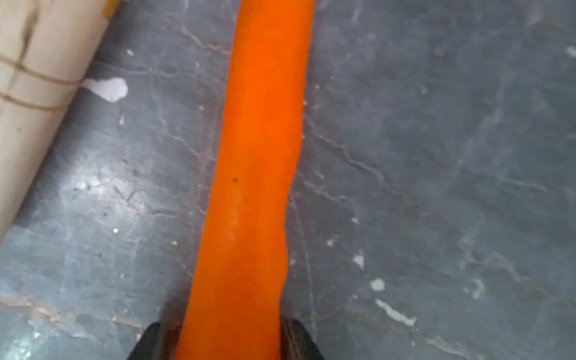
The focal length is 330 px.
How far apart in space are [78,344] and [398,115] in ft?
0.355

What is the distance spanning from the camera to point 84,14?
52 millimetres

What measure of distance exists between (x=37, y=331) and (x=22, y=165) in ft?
0.187

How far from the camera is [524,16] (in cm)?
8.4

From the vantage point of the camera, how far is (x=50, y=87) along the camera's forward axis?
0.180 ft

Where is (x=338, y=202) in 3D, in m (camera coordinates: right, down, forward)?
(0.012, 0.005, 0.090)

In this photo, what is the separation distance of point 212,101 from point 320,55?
0.091 feet

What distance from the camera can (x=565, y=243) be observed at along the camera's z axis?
0.104 meters

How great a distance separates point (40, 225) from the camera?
0.078 meters

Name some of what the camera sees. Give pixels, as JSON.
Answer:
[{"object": "orange-handled sickle", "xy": [263, 115]}]

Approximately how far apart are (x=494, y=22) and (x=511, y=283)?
0.215ft

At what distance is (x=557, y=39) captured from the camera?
8.7 cm

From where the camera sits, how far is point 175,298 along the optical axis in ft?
0.298

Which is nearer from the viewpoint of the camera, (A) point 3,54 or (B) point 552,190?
(A) point 3,54

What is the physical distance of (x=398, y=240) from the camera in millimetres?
96

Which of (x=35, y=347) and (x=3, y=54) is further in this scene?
(x=35, y=347)

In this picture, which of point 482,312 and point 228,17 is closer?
point 228,17

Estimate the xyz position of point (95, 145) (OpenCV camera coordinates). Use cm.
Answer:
(-4.9, -0.8, 7.4)
